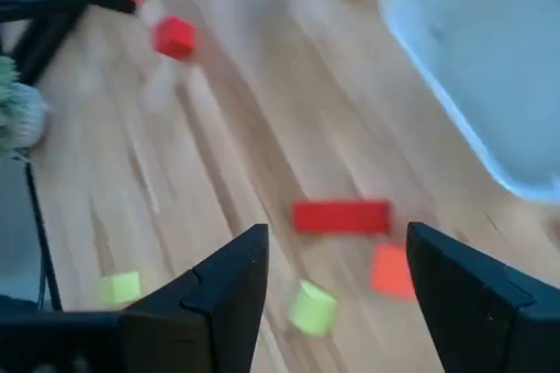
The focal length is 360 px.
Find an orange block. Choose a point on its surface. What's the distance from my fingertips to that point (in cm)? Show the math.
Where the fingertips would meet: pixel (342, 237), depth ~ 10.9 cm
Orange block: pixel (391, 271), depth ~ 23.1 cm
Forward = object depth - fingertip depth = 23.1 - 10.9 = 12.2 cm
Right of the fingertips ~ 4.4 cm
Down from the fingertips ~ 4.3 cm
Straight-line distance = sqrt(forward**2 + right**2 + down**2) = sqrt(12.2**2 + 4.4**2 + 4.3**2) = 13.7 cm
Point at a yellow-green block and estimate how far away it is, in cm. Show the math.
Position in the image: (312, 306)
Opposite edges: (304, 333), (321, 289)
Size in the image = sqrt((321 - 304)**2 + (333 - 289)**2) = 47 px
True size ~ 3.5 cm
Distance = focal length * true size / size in the image = 360 * 3.5 / 47 = 26.8 cm
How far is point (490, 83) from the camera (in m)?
0.24
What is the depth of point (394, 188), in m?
0.27
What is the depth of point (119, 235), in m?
0.43
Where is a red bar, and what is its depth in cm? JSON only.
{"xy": [342, 216], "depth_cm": 26.9}
